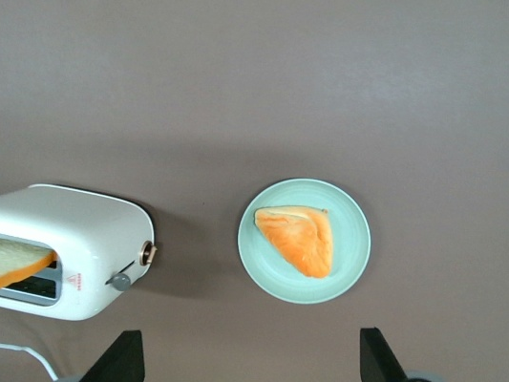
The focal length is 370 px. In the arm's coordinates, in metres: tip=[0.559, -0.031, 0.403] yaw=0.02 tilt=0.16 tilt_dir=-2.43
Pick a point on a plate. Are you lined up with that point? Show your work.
Plate: at (351, 245)
Going straight down, the gripper lands at: (306, 172)
Error right in the image ≈ 0.069 m
Error up in the image ≈ -0.112 m
Image right, in the arm's axes = (cos(yaw), sin(yaw)) = (cos(0.02), sin(0.02)) = (1.000, 0.020)
Image up, in the arm's axes = (-sin(yaw), cos(yaw)) = (-0.020, 1.000)
Move = error right × image right + error up × image up = 0.069 × (1.000, 0.020) + (-0.112) × (-0.020, 1.000) = (0.071, -0.111) m
Goal = tip + move = (0.559, -0.031) + (0.071, -0.111) = (0.630, -0.142) m
Distance to move = √(0.071² + (-0.111)²) = 0.132 m
Lined up (within 0.02 m)? 0.132 ≥ 0.02, so no
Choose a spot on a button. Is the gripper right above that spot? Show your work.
Button: at (121, 281)
Going straight down, the gripper lands at: (306, 172)
Error right in the image ≈ -0.230 m
Error up in the image ≈ -0.117 m
Image right, in the arm's axes = (cos(yaw), sin(yaw)) = (cos(0.02), sin(0.02)) = (1.000, 0.020)
Image up, in the arm's axes = (-sin(yaw), cos(yaw)) = (-0.020, 1.000)
Move = error right × image right + error up × image up = -0.230 × (1.000, 0.020) + (-0.117) × (-0.020, 1.000) = (-0.228, -0.122) m
Goal = tip + move = (0.559, -0.031) + (-0.228, -0.122) = (0.331, -0.153) m
Distance to move = √((-0.228)² + (-0.122)²) = 0.259 m
Lined up (within 0.02 m)? 0.259 ≥ 0.02, so no
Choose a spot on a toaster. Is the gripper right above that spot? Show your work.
Toaster: at (83, 232)
Going straight down, the gripper lands at: (306, 172)
Error right in the image ≈ -0.273 m
Error up in the image ≈ -0.053 m
Image right, in the arm's axes = (cos(yaw), sin(yaw)) = (cos(0.02), sin(0.02)) = (1.000, 0.020)
Image up, in the arm's axes = (-sin(yaw), cos(yaw)) = (-0.020, 1.000)
Move = error right × image right + error up × image up = -0.273 × (1.000, 0.020) + (-0.053) × (-0.020, 1.000) = (-0.272, -0.058) m
Goal = tip + move = (0.559, -0.031) + (-0.272, -0.058) = (0.287, -0.089) m
Distance to move = √((-0.272)² + (-0.058)²) = 0.278 m
Lined up (within 0.02 m)? 0.278 ≥ 0.02, so no
